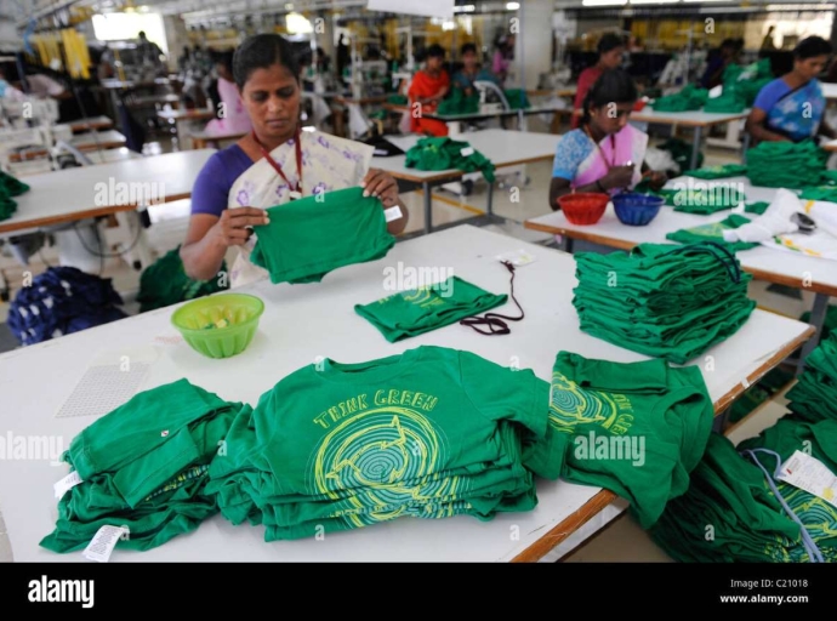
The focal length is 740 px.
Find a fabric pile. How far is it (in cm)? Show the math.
Location: (382, 445)
Endpoints: (210, 474), (545, 416)
Apparent size = √((545 - 210)² + (474 - 416)²) = 340 px
Real size ≈ 51.1 cm
Depth = focal length · real size / apparent size = 740 · 51.1 / 340 = 111.2 cm
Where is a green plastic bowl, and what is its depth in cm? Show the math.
Location: (215, 313)
Endpoints: (177, 329), (261, 315)
Apparent size = √((261 - 177)² + (329 - 315)²) = 85 px
Real size ≈ 17.5 cm
Depth = focal length · real size / apparent size = 740 · 17.5 / 85 = 152.4 cm
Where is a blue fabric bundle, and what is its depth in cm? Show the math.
Location: (62, 305)
Endpoints: (7, 319), (118, 294)
Apparent size = √((118 - 7)² + (319 - 294)²) = 114 px
Real size ≈ 35.3 cm
Depth = focal length · real size / apparent size = 740 · 35.3 / 114 = 229.1 cm
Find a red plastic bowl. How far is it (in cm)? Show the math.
Location: (584, 206)
Endpoints: (561, 208), (607, 205)
Apparent size = √((607 - 561)² + (208 - 205)²) = 46 px
Real size ≈ 14.0 cm
Depth = focal length · real size / apparent size = 740 · 14.0 / 46 = 225.2 cm
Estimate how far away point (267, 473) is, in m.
1.093
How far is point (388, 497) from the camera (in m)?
1.088
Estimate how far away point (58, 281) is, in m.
2.354
